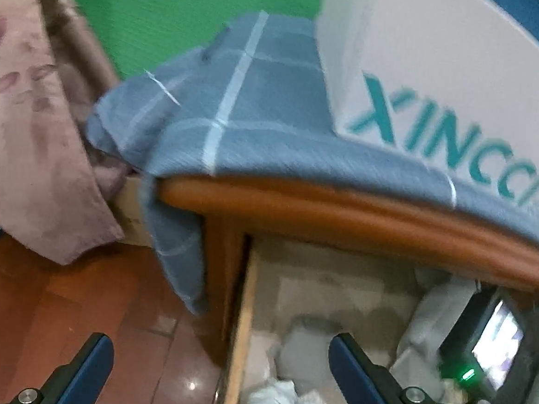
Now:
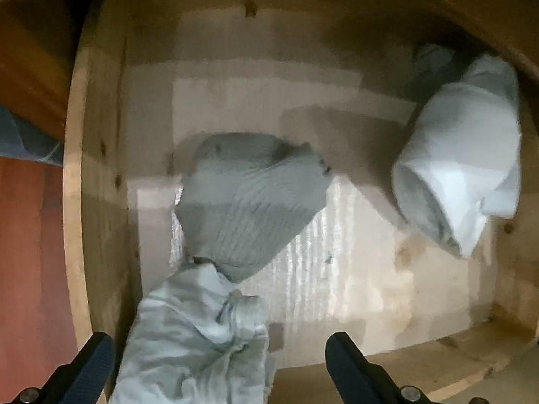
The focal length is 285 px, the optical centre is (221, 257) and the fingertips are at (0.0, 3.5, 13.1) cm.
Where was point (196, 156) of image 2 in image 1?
[291, 324]
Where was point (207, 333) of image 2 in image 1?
out of view
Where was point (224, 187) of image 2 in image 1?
[305, 343]
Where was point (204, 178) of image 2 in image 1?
[295, 336]
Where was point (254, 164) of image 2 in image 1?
[321, 333]
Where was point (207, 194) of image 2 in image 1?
[296, 345]
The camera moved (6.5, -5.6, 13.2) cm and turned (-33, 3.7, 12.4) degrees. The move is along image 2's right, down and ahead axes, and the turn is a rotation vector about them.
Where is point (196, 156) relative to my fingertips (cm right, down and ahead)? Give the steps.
In image 1: (291, 324)
Lens distortion: too large to triangulate
Depth: about 15.0 cm
Right of the camera: about -1.4 cm
Down from the camera: about -5.5 cm
From the fingertips = (right, down, depth) - fingertips = (-1.4, -5.5, 15.0) - (0.0, 3.5, 13.1) = (-1.4, -9.0, 1.9) cm
Would closing now pinch that exact spot? no
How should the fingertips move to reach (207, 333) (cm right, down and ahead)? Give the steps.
In image 1: out of view, so can't triangulate
Depth: about 13.1 cm
Right of the camera = (x - centre x) * depth / focal length = (207 - 221) * 13.1 / 285 = -0.6 cm
Down from the camera = (y - centre y) * depth / focal length = (333 - 257) * 13.1 / 285 = 3.5 cm
From the fingertips = (right, down, depth) - fingertips = (-0.6, 3.5, 13.1) - (0.0, 3.5, 13.1) = (-0.6, 0.0, 0.0) cm
Would closing now pinch that exact spot? yes
